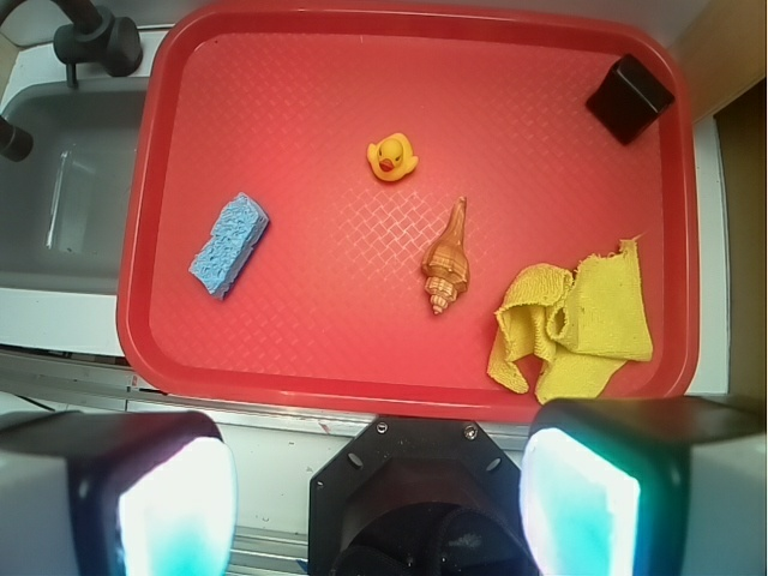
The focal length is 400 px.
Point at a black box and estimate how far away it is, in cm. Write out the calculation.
Position in the image: (630, 99)
Edges: (602, 123), (652, 74)
Apparent size = √((652 − 602)² + (123 − 74)²) = 70 px
Real size ≈ 4.7 cm
Depth = focal length × real size / apparent size = 400 × 4.7 / 70 = 26.9 cm
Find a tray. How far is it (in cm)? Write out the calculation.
Position in the image: (169, 180)
Edges: (132, 191), (695, 228)
Apparent size = √((695 − 132)² + (228 − 191)²) = 564 px
Real size ≈ 42.0 cm
Depth = focal length × real size / apparent size = 400 × 42.0 / 564 = 29.8 cm
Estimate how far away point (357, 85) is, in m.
0.307
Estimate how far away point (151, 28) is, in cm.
32.8
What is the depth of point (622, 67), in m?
0.252
